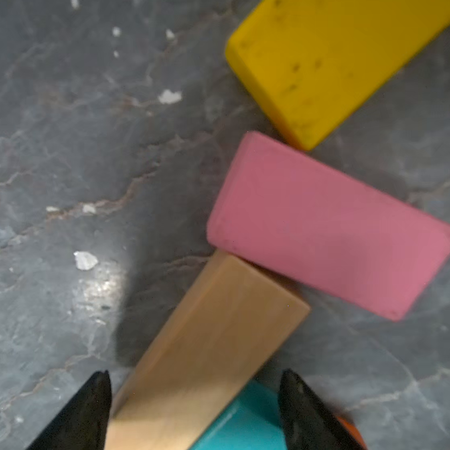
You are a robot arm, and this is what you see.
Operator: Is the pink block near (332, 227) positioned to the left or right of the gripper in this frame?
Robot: Right.
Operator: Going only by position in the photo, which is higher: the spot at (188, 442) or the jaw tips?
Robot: The jaw tips.
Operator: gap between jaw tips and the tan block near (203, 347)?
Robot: About 21 mm.
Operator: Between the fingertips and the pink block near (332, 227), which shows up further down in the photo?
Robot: The fingertips.
